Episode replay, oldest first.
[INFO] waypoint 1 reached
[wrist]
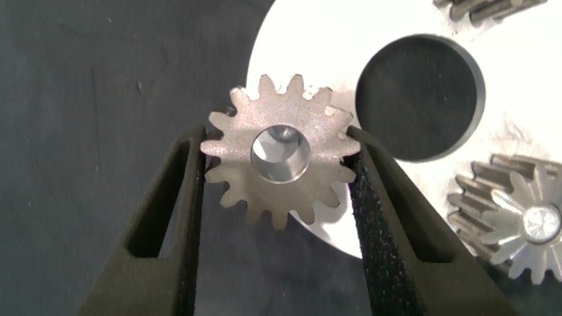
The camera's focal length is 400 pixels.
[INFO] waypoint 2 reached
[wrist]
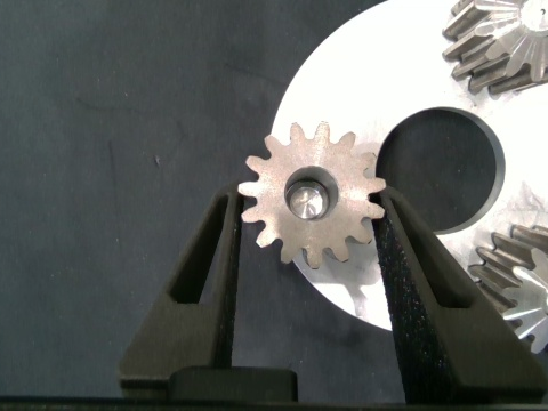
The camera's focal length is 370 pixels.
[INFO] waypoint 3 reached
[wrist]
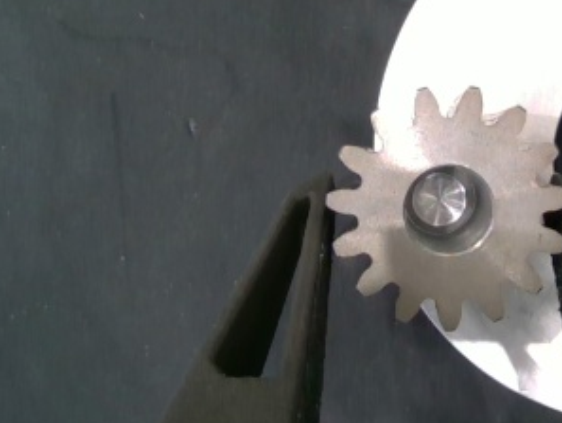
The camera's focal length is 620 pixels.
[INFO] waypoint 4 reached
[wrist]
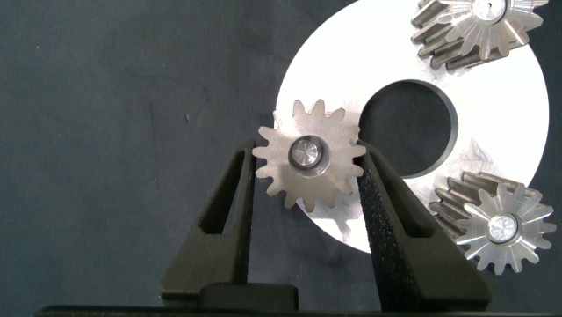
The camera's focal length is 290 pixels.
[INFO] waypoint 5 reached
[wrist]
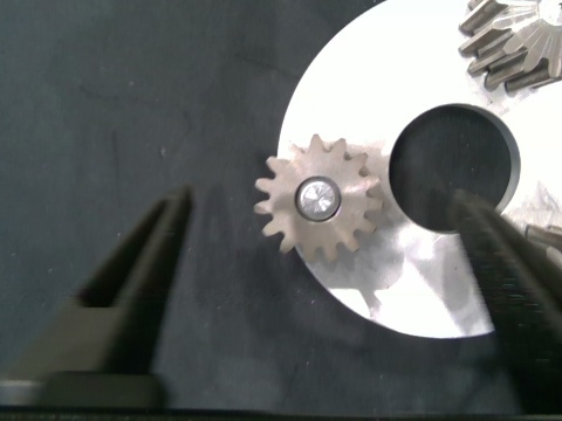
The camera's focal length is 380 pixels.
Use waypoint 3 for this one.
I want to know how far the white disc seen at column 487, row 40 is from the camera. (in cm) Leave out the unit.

14.4

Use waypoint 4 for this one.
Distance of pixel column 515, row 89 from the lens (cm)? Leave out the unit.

14.6

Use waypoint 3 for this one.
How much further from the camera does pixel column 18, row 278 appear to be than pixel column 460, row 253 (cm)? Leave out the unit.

8.5

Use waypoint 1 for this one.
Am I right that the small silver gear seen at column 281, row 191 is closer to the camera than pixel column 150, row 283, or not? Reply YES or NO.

NO

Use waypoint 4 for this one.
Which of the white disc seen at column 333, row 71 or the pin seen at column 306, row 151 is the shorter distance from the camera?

pin

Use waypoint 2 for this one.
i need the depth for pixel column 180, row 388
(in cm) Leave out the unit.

6.1

